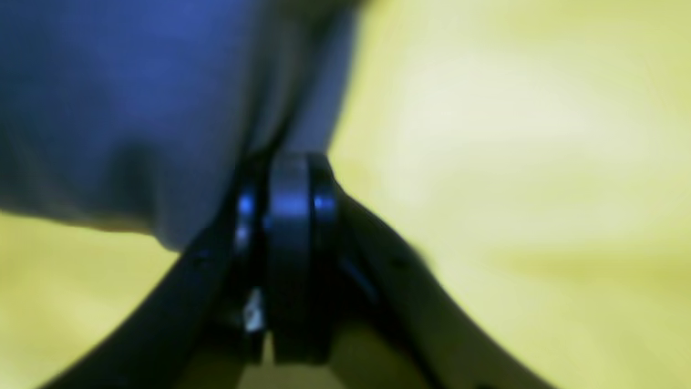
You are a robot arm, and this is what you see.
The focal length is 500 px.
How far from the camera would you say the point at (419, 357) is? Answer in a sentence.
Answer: Measured from the camera, the point at (419, 357) is 6.5 centimetres away.
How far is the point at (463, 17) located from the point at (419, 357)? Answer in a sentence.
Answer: The actual distance between the point at (463, 17) and the point at (419, 357) is close to 9.9 centimetres.
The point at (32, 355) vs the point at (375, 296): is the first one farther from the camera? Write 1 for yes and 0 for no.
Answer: 1
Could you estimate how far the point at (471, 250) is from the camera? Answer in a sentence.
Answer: Relative to the camera, the point at (471, 250) sits at a depth of 13.6 centimetres.
